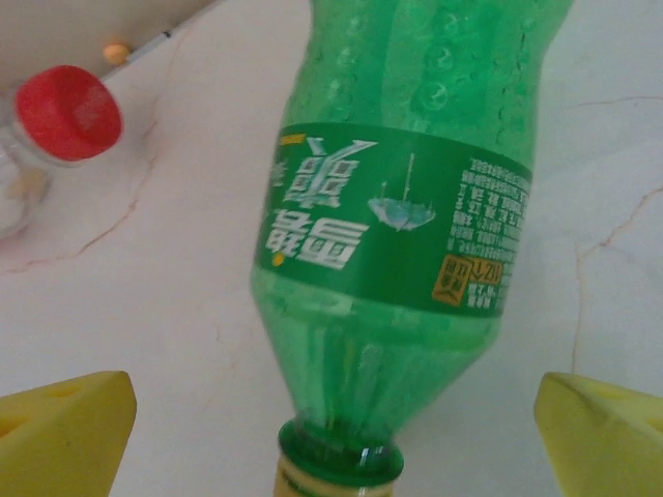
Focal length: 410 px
Operator: Imagine walking toward the camera from a point far beyond both objects along its line of sight. Which would you reach first, the red cap near column 65, row 113 or the green plastic bottle near column 404, row 207?
Robot: the red cap
Operator: Is the x-value of the red cap near column 65, row 113 larger than that of the green plastic bottle near column 404, row 207 in the image?
Robot: no
Operator: If a vertical crop line were drawn between the green plastic bottle near column 404, row 207 and the red cap near column 65, row 113, which side, right or left, should you keep to retain the red cap near column 65, row 113?
Robot: left
Operator: Would the lens need a shorter focus distance for the green plastic bottle near column 404, row 207 than for the red cap near column 65, row 113?
Robot: yes
